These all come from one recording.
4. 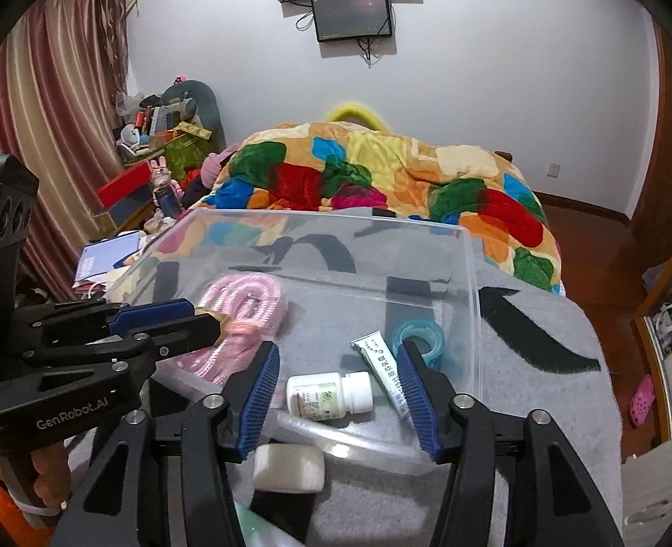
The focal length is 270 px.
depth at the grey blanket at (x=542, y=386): 14.9 centimetres.
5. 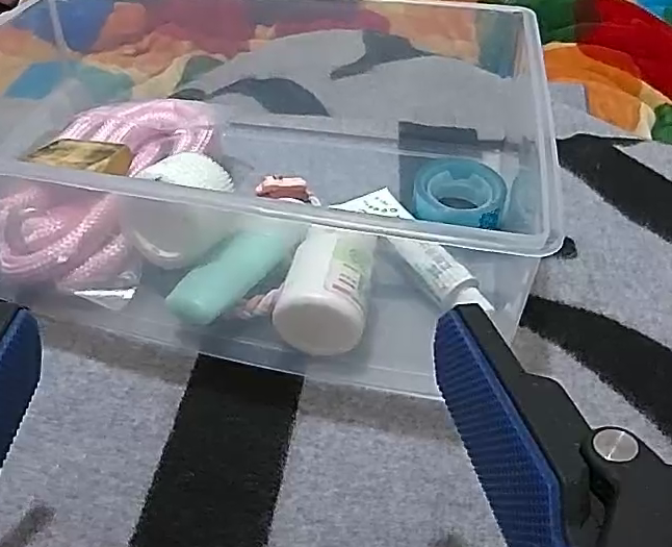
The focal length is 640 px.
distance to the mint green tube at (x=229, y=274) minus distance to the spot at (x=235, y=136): -13.7 centimetres.
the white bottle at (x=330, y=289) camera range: 17.8 centimetres.
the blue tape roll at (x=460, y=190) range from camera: 25.9 centimetres.
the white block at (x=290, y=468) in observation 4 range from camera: 10.8 centimetres.
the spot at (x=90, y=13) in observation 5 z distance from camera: 30.1 centimetres.
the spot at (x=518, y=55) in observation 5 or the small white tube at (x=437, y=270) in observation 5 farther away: The spot at (x=518, y=55) in observation 5.
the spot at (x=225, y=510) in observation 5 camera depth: 17.7 centimetres.
